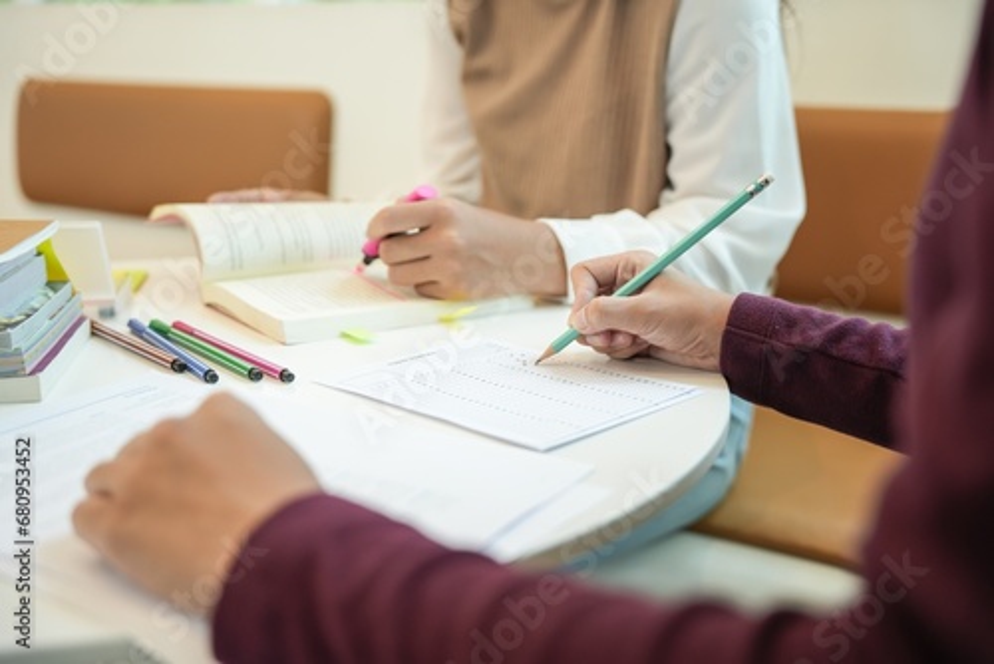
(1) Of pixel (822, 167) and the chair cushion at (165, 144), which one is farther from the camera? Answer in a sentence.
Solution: The chair cushion at (165, 144) lies farther out.
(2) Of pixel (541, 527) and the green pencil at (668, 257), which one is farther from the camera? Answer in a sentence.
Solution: The green pencil at (668, 257) lies farther out.
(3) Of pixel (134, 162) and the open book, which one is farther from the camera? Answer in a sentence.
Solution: Pixel (134, 162) lies farther out.
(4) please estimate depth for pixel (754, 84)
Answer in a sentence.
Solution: It's roughly 1.20 m from the lens.
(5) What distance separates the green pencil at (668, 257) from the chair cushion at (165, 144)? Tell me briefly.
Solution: Straight line: 1.29 m.
